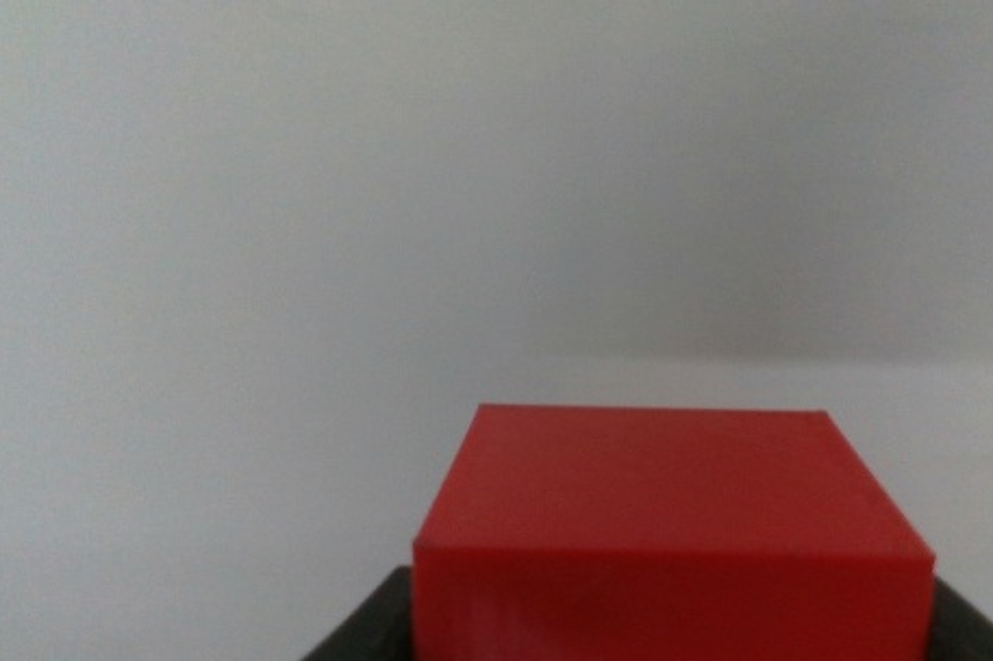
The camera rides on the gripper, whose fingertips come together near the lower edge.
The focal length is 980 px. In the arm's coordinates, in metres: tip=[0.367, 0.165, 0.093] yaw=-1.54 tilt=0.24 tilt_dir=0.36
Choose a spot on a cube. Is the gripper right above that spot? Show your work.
Cube: pixel (670, 588)
Spot straight below the gripper: (654, 651)
Error right in the image ≈ 0.001 m
Error up in the image ≈ 0.012 m
Image right, in the arm's axes = (cos(yaw), sin(yaw)) = (cos(-1.54), sin(-1.54)) = (0.031, -1.000)
Image up, in the arm's axes = (-sin(yaw), cos(yaw)) = (1.000, 0.031)
Move = error right × image right + error up × image up = 0.001 × (0.031, -1.000) + 0.012 × (1.000, 0.031) = (0.012, -0.001) m
Target = tip + move = (0.367, 0.165) + (0.012, -0.001) = (0.379, 0.164) m
Length of the move = √(0.012² + (-0.001)²) = 0.012 m
Lined up (within 0.02 m)? 0.012 < 0.02, so yes
